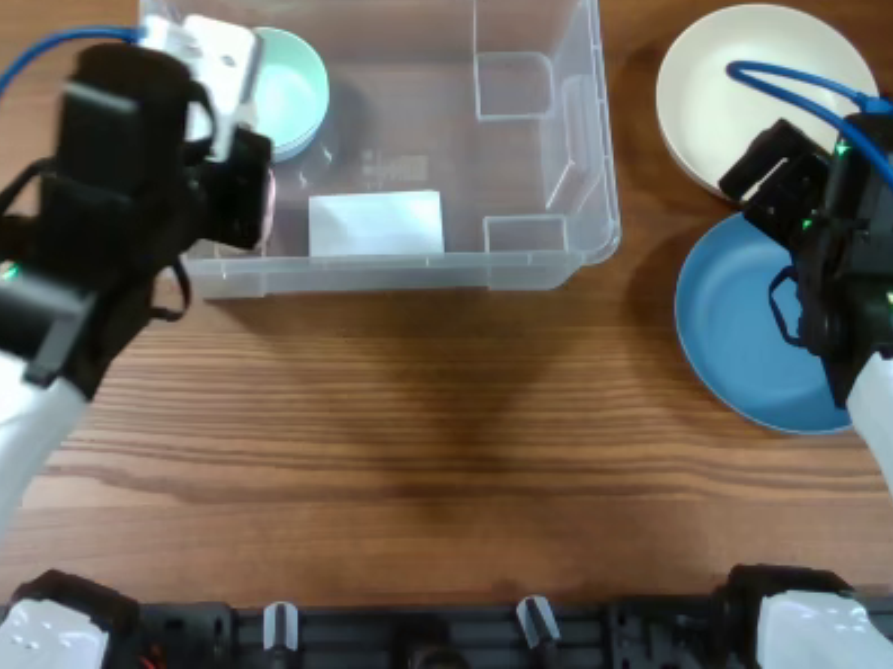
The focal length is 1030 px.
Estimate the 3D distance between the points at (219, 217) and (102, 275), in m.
0.165
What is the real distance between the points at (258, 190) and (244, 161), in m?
0.019
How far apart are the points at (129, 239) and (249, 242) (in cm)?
13.4
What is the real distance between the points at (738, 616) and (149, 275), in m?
0.473
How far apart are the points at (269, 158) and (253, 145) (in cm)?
1.2
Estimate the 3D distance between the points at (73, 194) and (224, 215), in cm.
13.9
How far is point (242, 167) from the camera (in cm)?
60.5
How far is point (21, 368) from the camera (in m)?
0.443
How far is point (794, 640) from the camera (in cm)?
63.6
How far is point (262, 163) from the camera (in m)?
0.600
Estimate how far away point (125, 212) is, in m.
0.490
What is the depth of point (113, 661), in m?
0.693
